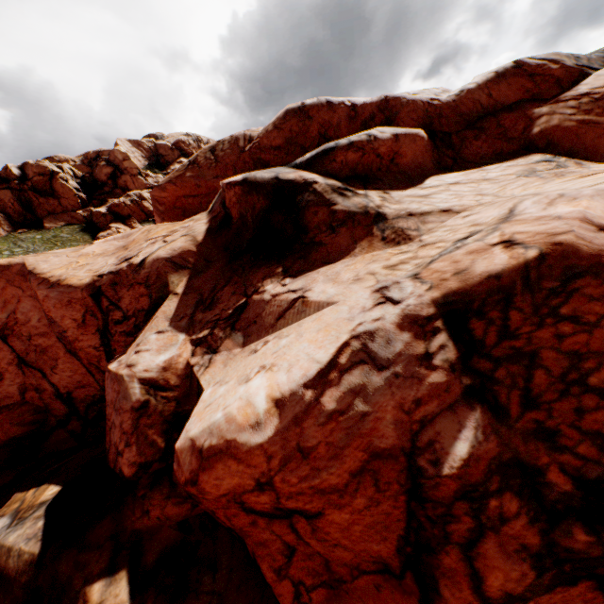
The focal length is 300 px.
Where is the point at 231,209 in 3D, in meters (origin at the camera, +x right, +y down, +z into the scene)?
(-3.58, -4.73, 15.36)

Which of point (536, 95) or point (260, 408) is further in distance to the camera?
point (536, 95)

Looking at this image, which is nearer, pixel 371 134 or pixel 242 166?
pixel 371 134

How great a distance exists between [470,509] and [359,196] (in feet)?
36.3

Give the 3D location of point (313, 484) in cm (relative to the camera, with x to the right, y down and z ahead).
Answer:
(24, 364, 602)

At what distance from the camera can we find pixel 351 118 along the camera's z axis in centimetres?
1783

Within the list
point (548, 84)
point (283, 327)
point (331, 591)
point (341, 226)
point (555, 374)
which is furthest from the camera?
point (548, 84)

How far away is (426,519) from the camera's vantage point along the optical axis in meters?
5.68

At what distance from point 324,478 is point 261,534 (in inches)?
103

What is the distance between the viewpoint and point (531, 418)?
550 cm

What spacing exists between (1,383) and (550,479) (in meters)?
24.1

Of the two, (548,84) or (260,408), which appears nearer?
(260,408)

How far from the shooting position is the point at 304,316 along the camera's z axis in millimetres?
9648

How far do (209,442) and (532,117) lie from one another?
67.1 ft

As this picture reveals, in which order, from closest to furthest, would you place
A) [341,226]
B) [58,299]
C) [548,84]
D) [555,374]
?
[555,374], [341,226], [58,299], [548,84]

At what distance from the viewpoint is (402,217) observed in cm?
1131

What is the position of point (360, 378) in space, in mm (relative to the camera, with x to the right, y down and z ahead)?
(1194, 1583, 6215)

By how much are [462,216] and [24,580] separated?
1686 cm

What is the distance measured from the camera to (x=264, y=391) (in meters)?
6.71

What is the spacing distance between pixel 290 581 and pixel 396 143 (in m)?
17.2

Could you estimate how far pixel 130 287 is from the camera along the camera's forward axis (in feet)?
47.0

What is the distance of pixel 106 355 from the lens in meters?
15.1

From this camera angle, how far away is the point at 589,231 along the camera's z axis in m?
6.13
